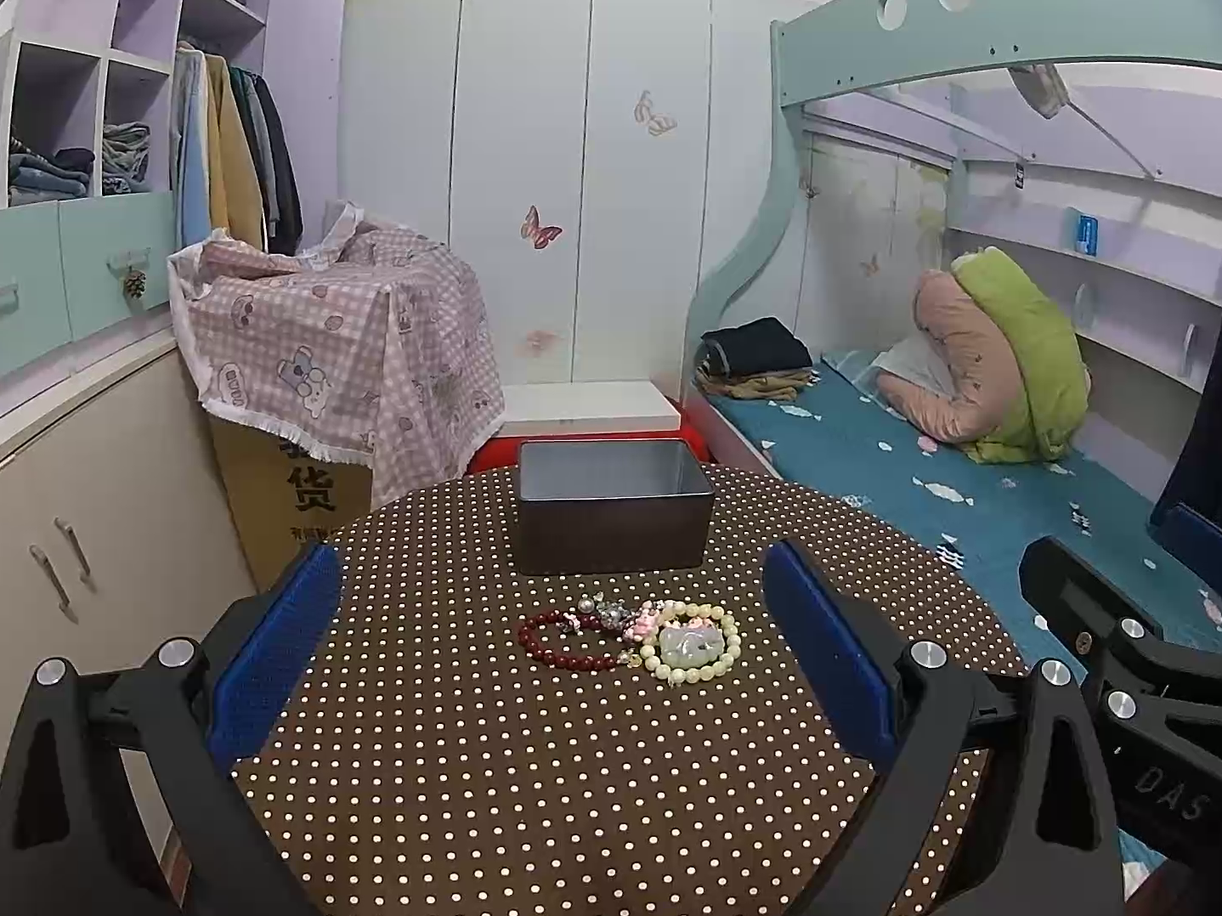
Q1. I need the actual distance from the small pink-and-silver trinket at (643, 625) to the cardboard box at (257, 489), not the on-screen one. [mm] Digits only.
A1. 945

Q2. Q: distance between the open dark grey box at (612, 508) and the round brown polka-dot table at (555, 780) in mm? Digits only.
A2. 190

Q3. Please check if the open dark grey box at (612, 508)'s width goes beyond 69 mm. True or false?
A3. true

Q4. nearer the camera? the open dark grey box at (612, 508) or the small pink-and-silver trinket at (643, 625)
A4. small pink-and-silver trinket

